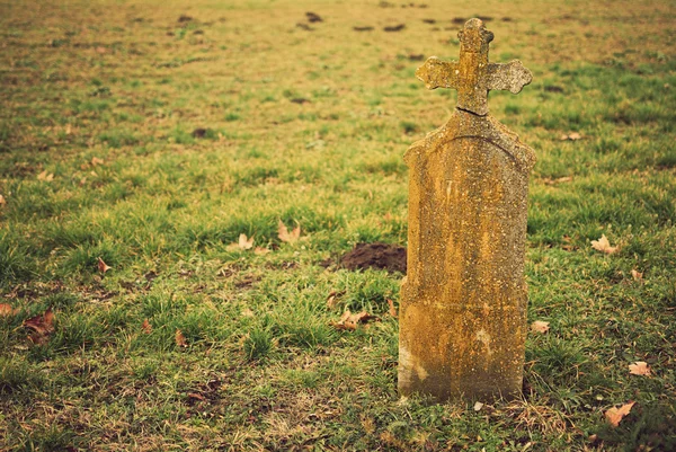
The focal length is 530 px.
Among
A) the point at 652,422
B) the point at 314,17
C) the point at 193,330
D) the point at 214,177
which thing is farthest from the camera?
the point at 314,17

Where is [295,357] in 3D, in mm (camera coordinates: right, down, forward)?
(-267, 832, 3320)

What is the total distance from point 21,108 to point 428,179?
8329 millimetres

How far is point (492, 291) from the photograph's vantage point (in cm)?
274

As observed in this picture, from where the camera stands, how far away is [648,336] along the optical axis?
10.6ft

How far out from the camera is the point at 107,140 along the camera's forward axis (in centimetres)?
749

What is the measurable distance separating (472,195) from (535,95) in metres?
7.01

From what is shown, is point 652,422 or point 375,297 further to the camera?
point 375,297

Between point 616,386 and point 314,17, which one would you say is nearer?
point 616,386

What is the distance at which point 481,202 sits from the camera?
265cm

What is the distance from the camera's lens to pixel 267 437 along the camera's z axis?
2.73 metres

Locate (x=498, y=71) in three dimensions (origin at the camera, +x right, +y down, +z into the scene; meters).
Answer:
(0.79, -0.76, 2.59)

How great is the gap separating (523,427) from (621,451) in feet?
1.50

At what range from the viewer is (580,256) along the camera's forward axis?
420cm

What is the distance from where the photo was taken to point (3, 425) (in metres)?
2.75

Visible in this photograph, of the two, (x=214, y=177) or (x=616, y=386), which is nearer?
(x=616, y=386)

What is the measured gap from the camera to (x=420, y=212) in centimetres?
273

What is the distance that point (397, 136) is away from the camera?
7434 millimetres

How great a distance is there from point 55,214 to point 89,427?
304cm

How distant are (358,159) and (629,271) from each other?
3325mm

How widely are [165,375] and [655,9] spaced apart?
18590 mm

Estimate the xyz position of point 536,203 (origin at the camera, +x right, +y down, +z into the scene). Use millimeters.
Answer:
(1900, -215, 5027)

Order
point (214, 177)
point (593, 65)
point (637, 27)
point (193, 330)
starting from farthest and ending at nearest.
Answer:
1. point (637, 27)
2. point (593, 65)
3. point (214, 177)
4. point (193, 330)
